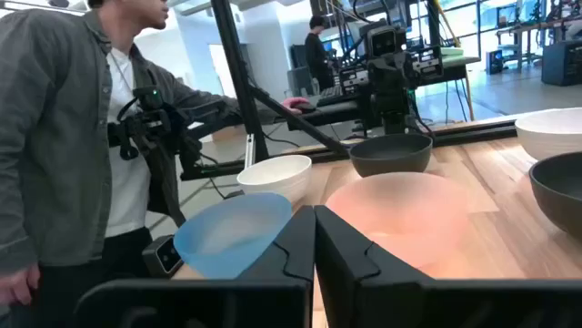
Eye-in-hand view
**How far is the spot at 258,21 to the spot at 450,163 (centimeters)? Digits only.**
473.0

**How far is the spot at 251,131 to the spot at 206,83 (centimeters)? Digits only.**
469.8

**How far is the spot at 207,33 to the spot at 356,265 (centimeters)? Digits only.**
562.2

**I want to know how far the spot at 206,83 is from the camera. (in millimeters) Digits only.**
5106

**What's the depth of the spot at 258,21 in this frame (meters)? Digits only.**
4.660

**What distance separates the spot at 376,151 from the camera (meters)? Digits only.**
0.634

